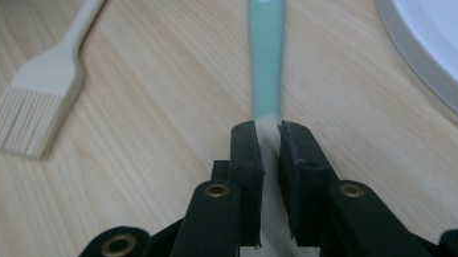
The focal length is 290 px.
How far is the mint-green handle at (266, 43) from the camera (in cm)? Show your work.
Real size ≈ 1.5 cm
Endpoints: (250, 43), (282, 43)
Apparent size = 282 − 250 = 32 px
Distance = focal length × real size ÷ apparent size = 290 × 1.5 ÷ 32 = 13.6 cm
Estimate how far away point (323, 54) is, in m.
0.132
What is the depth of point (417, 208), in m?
0.104
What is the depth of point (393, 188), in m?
0.107
